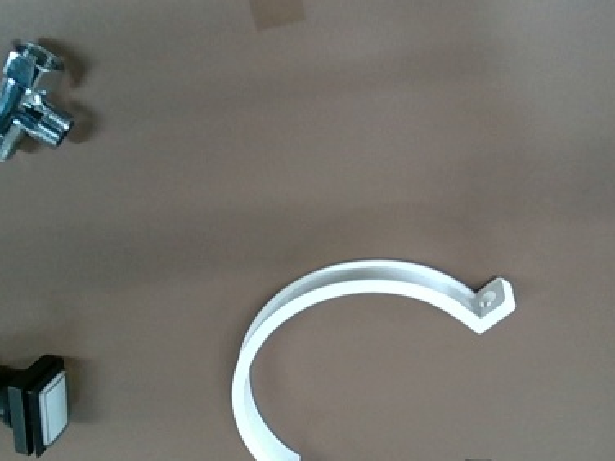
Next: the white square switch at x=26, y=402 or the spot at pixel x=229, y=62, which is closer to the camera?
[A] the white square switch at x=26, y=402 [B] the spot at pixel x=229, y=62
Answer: [B] the spot at pixel x=229, y=62
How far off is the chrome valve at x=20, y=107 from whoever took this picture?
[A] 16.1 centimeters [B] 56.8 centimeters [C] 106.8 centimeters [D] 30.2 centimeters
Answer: [D] 30.2 centimeters
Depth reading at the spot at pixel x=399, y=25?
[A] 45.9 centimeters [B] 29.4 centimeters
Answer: [B] 29.4 centimeters
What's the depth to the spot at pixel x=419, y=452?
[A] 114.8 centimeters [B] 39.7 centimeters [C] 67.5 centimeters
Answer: [B] 39.7 centimeters
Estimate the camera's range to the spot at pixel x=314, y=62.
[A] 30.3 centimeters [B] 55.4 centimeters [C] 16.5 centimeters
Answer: [A] 30.3 centimeters
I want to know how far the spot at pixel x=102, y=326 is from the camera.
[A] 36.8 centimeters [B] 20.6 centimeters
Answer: [A] 36.8 centimeters
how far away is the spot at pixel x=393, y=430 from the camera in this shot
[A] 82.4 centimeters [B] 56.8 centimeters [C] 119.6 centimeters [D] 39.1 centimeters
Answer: [D] 39.1 centimeters
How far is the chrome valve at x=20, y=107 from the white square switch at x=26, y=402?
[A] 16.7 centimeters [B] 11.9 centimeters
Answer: [A] 16.7 centimeters
